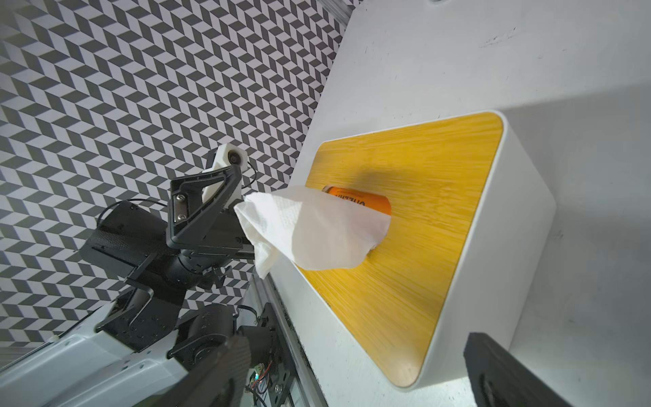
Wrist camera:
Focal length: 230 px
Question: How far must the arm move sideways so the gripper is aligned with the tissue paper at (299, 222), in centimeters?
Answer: 2.0cm left

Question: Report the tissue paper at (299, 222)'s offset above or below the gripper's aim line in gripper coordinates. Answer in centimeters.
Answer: 3.4cm up

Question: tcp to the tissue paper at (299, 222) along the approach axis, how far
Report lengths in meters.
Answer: 0.033m

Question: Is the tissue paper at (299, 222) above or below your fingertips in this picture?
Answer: above

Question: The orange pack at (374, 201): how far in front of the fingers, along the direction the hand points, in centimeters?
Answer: 7.5cm

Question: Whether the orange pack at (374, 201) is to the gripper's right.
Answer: yep

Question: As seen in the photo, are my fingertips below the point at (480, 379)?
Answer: nope

